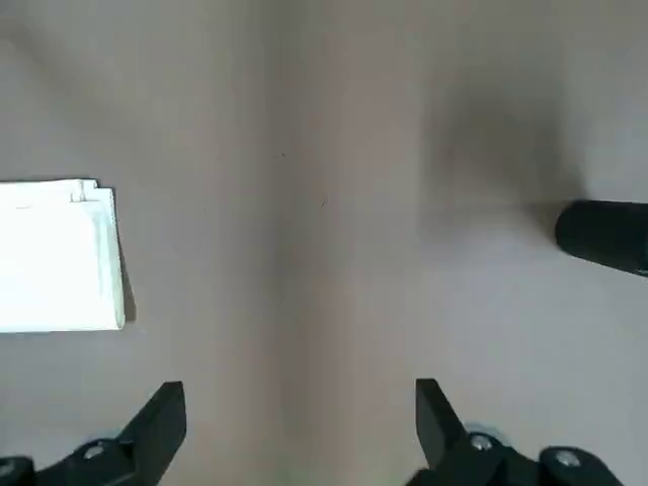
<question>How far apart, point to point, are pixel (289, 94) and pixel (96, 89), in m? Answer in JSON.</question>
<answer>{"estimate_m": 0.301}</answer>
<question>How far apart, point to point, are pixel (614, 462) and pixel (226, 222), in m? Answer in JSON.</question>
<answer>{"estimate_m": 0.795}</answer>
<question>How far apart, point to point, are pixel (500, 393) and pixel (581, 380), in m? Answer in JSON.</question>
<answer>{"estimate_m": 0.140}</answer>
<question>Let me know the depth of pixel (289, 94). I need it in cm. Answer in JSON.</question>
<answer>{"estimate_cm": 60.6}</answer>
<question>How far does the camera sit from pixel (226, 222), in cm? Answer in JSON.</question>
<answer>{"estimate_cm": 63.7}</answer>
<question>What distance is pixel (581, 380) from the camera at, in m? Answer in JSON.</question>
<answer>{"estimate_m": 0.671}</answer>
